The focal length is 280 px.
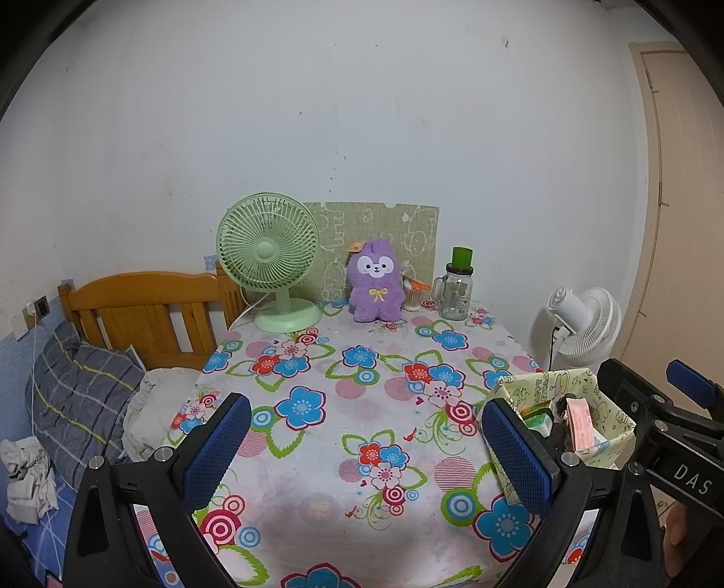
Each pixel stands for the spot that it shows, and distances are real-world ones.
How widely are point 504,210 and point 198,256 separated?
3.044 feet

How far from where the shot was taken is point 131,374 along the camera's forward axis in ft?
2.21

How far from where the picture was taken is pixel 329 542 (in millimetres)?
226

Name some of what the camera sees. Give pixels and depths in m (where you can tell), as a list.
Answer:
- green desk fan [269,265]: 0.523 m
- table [317,493]: 0.285 m
- green cap [462,258]: 0.649 m
- plaid pillow [77,398]
- wooden headboard [145,308]: 0.722 m
- green patterned board [407,231]: 0.742 m

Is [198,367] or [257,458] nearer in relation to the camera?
[257,458]

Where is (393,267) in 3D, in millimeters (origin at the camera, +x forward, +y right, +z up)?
(699, 73, 123)

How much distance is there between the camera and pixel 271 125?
57.8 cm

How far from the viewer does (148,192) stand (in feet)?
1.96

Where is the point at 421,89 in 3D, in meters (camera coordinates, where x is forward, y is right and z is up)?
(0.560, 0.154, 0.615)

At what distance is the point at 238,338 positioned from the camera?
1.976ft

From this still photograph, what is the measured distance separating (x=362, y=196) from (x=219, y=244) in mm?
385

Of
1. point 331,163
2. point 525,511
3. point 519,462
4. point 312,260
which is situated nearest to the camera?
point 519,462

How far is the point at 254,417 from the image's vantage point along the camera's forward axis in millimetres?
392

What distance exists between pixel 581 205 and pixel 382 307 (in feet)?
2.71

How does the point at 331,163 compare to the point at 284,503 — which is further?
the point at 331,163

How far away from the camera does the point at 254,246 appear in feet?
1.63

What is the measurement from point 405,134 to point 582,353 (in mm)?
829

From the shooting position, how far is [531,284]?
2.745ft
